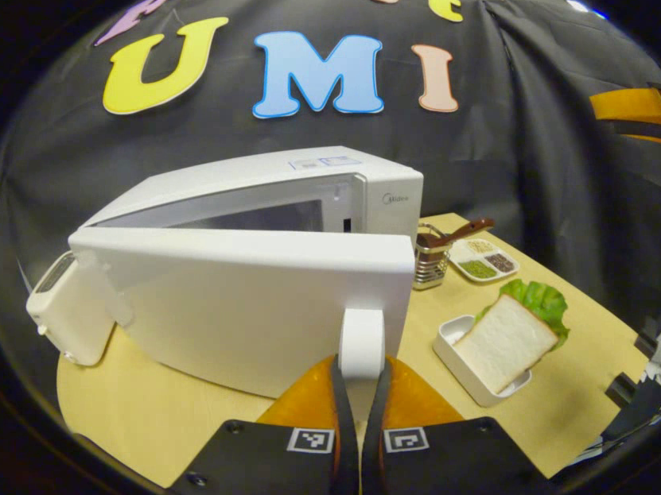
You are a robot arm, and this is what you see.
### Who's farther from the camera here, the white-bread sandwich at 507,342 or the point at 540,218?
The point at 540,218.

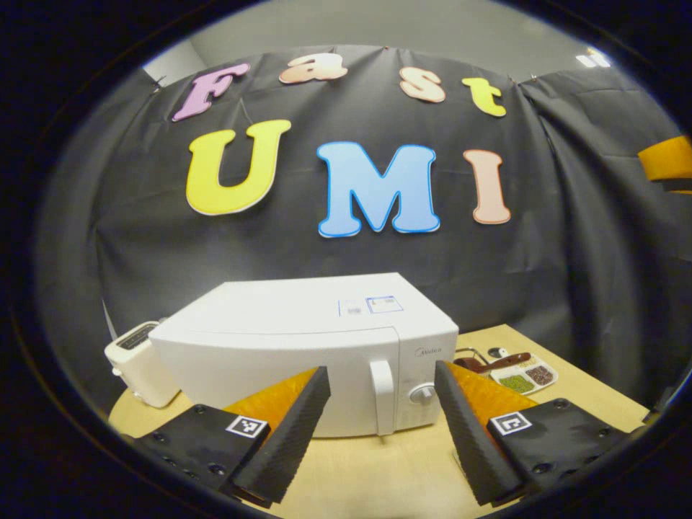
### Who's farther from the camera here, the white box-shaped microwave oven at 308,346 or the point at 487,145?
The point at 487,145.

